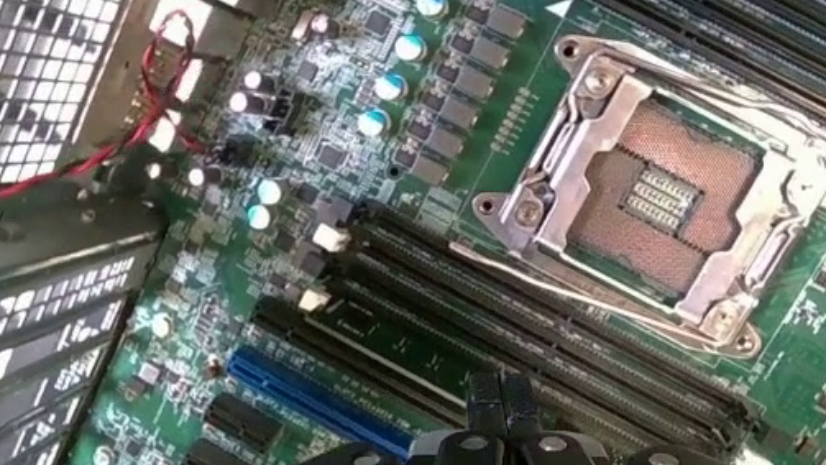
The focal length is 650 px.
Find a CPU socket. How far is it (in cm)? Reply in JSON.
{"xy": [669, 188], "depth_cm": 20.2}
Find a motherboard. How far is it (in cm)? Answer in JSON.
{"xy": [552, 112], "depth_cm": 20.5}
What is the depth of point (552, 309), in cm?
20.7
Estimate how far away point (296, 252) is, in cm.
21.7
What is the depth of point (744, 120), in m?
0.197
